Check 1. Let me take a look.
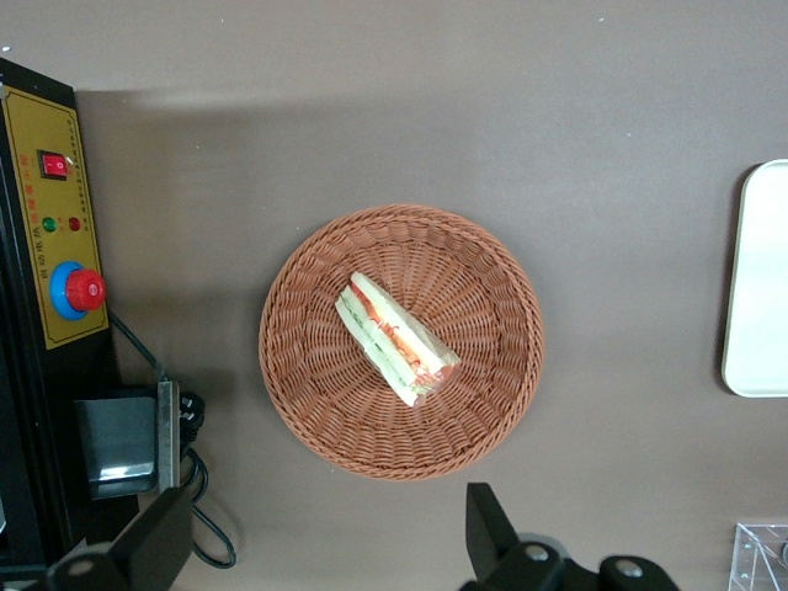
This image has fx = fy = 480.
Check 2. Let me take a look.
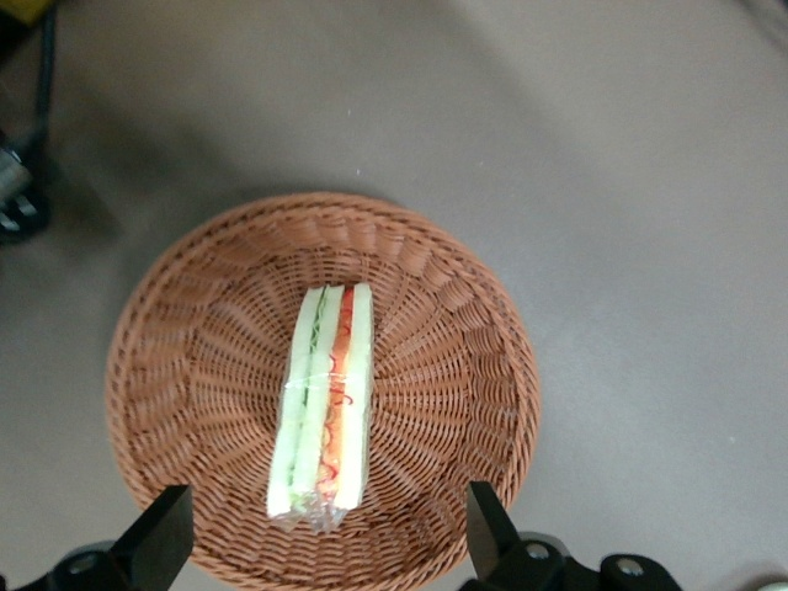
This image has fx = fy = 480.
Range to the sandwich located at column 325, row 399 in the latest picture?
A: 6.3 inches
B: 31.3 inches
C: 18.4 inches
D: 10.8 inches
D: 10.8 inches
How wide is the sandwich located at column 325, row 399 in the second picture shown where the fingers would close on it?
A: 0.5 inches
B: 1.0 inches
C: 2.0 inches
C: 2.0 inches
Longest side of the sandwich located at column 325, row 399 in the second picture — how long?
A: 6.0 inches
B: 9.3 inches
A: 6.0 inches
